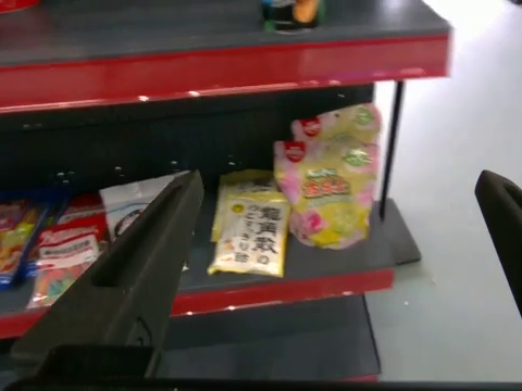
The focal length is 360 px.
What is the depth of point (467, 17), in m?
2.471
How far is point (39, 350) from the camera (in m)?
0.062
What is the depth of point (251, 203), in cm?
71.5
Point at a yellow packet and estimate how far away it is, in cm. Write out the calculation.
Position in the image: (251, 244)
Opposite edges: (222, 230), (286, 236)
Size in the image = sqrt((286 - 222)**2 + (236 - 230)**2) = 64 px
Physical size ~ 12.0 cm
Distance from the camera = focal length * physical size / size in the image = 360 * 12.0 / 64 = 67.5 cm
